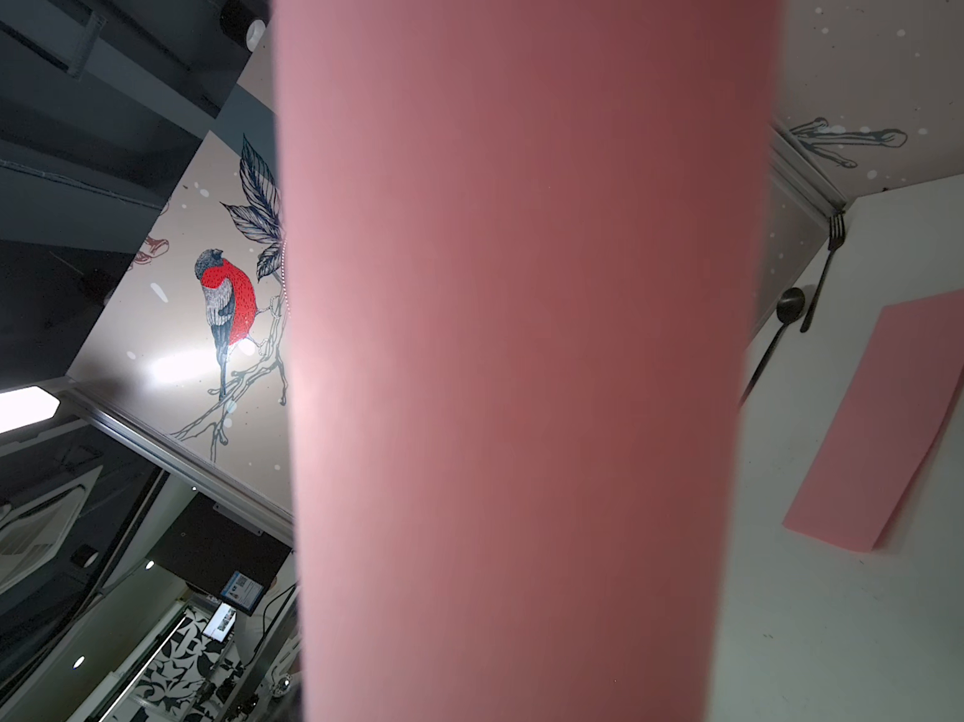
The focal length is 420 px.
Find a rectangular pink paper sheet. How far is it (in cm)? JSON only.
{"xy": [879, 438], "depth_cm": 45.1}
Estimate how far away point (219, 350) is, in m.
0.74
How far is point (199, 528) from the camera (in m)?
0.86
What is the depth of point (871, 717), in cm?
33.9
